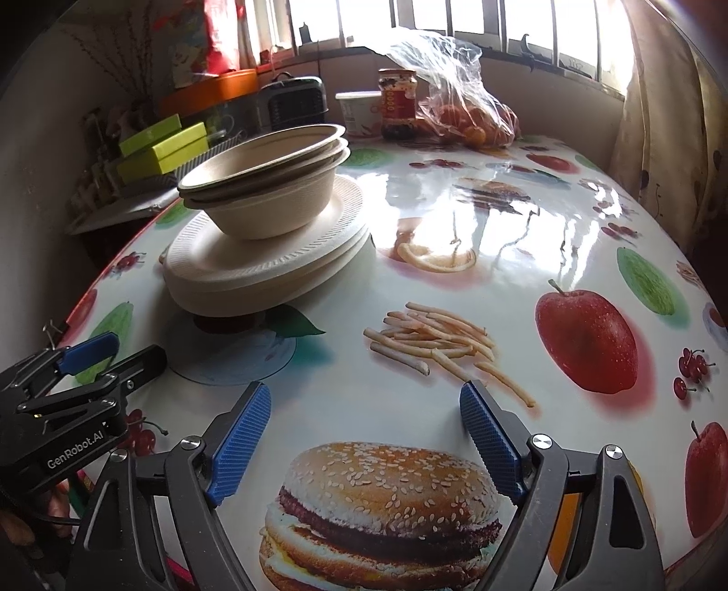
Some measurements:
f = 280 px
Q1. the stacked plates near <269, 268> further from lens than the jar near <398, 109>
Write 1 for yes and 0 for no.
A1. 0

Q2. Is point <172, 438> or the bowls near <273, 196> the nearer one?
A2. Point <172, 438>.

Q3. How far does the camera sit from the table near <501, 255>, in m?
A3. 0.186 m.

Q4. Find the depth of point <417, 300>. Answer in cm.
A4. 16.2 cm.

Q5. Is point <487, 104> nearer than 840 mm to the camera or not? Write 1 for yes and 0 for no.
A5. 1

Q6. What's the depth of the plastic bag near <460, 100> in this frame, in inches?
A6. 14.4 in.

